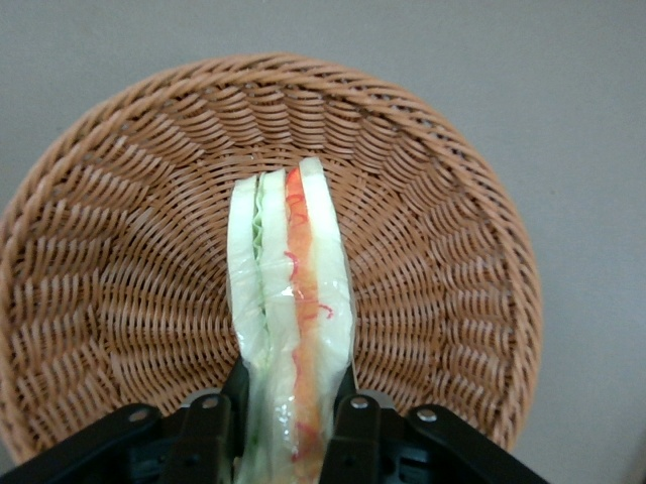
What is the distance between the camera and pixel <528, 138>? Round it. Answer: 10 in
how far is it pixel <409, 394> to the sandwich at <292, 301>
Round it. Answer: 6 in
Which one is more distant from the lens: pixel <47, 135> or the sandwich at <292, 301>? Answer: pixel <47, 135>
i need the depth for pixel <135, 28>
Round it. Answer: 9 in
